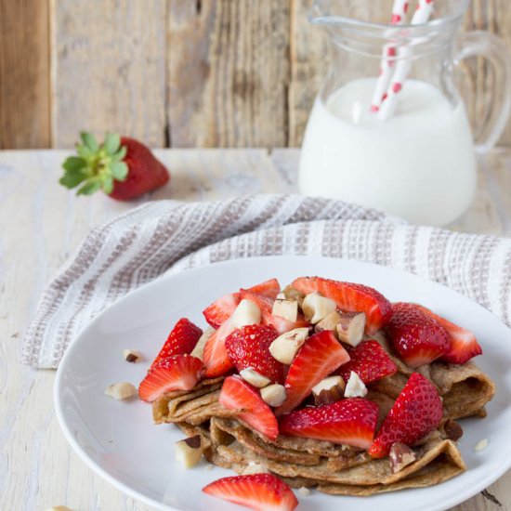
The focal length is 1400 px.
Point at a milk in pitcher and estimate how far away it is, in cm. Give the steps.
Location: (392, 152)
Endpoints: (305, 136), (476, 173)
Size in pixels = √((476 - 305)² + (173 - 136)²) = 175 px
Actual size ≈ 8.5 cm
Distance from the camera = focal length × actual size / size in pixels = 1400 × 8.5 / 175 = 68.0 cm
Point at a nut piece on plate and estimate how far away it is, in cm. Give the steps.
Location: (288, 345)
Endpoints: (274, 358), (307, 328)
Size in pixels = √((307 - 274)² + (358 - 328)²) = 45 px
Actual size ≈ 1.6 cm
Distance from the camera = focal length × actual size / size in pixels = 1400 × 1.6 / 45 = 49.8 cm
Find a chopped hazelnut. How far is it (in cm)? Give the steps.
Location: (351, 327)
Endpoints: (348, 344), (353, 312)
Size in pixels = √((353 - 348)² + (344 - 312)²) = 32 px
Actual size ≈ 1.2 cm
Distance from the camera = focal length × actual size / size in pixels = 1400 × 1.2 / 32 = 52.5 cm
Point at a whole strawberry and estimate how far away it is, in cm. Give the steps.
Location: (113, 167)
Endpoints: (62, 164), (168, 173)
Size in pixels = √((168 - 62)² + (173 - 164)²) = 106 px
Actual size ≈ 5.6 cm
Distance from the camera = focal length × actual size / size in pixels = 1400 × 5.6 / 106 = 74.0 cm
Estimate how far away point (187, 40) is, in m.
0.840
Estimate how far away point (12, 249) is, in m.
0.700
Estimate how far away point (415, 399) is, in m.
0.496
